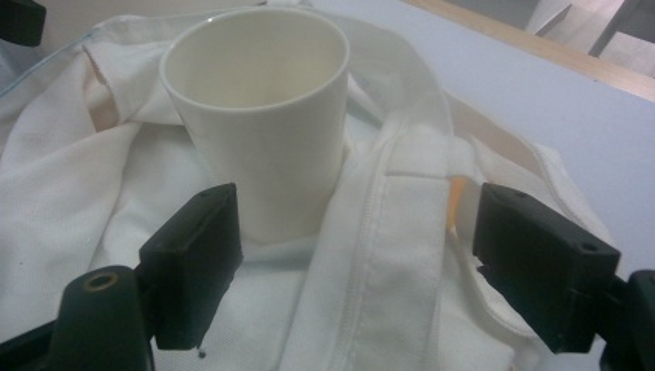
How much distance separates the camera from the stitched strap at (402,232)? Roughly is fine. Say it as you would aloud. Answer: fifteen centimetres
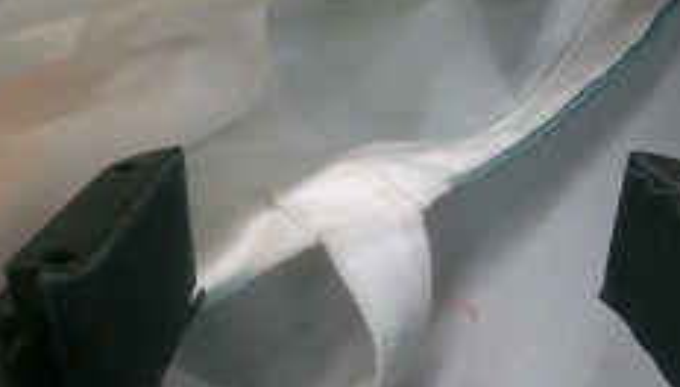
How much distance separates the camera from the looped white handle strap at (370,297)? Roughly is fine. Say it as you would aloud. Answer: eleven centimetres
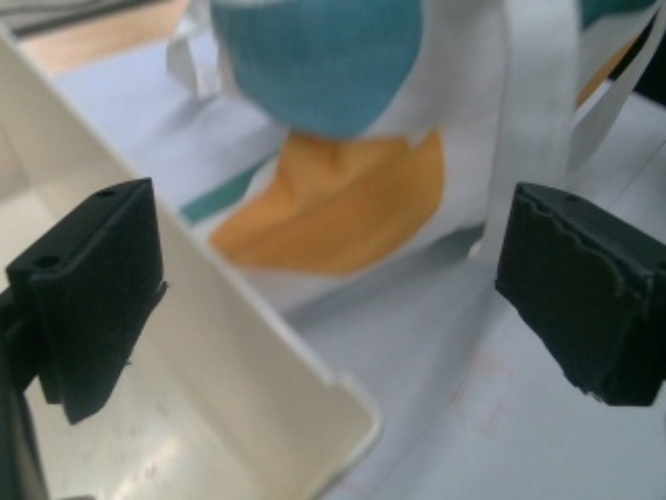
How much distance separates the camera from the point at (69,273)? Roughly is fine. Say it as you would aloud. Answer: seven centimetres
